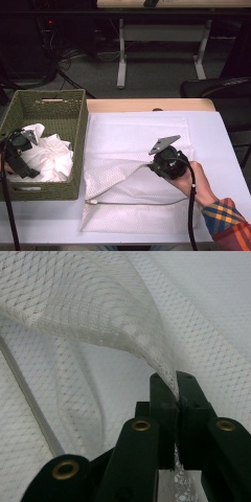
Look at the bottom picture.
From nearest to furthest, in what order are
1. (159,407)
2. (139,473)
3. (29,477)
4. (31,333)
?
(139,473) → (159,407) → (29,477) → (31,333)

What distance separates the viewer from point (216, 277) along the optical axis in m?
0.252

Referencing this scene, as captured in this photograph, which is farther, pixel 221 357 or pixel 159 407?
pixel 221 357

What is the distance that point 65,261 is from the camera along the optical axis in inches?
6.71

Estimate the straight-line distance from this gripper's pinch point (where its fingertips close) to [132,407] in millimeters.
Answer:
91

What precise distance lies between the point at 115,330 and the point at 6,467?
5.47 inches

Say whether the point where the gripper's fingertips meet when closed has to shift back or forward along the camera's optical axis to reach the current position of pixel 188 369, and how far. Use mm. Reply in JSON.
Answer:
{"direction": "forward", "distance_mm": 101}

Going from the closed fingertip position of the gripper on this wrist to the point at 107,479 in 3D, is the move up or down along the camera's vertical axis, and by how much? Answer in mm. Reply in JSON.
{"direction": "down", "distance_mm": 18}

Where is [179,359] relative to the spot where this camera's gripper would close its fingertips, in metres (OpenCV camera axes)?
(0.030, -0.023, 0.104)

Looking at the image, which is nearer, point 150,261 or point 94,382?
point 94,382

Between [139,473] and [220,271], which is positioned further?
[220,271]

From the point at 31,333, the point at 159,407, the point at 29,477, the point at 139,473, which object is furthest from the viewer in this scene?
the point at 31,333

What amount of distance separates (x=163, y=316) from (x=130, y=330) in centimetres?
11.1

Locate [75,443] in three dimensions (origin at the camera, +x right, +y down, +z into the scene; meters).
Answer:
(-0.039, 0.054, 0.187)

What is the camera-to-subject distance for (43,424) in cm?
19.6

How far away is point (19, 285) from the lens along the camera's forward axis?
17.1 centimetres

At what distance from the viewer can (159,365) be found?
0.110 metres

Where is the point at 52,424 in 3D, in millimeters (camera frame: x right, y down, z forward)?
(-59, 39, 195)

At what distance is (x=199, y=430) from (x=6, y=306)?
15.9 centimetres

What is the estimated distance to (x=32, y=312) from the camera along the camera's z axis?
168 millimetres

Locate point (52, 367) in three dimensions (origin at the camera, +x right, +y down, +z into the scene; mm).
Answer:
(-63, -8, 207)

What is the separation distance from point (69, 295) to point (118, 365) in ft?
0.244

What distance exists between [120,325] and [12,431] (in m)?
0.131

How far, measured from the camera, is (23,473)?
18.3cm

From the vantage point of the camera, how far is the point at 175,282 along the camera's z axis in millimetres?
249

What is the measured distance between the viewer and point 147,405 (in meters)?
0.097
